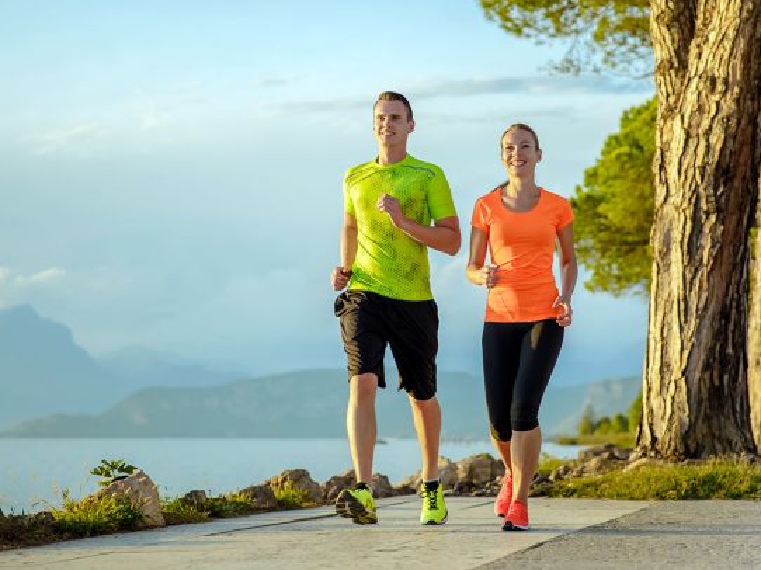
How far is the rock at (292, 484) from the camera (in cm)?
925.0
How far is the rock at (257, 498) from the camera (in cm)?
839.8
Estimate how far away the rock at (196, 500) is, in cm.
791.0
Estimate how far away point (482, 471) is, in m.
10.914
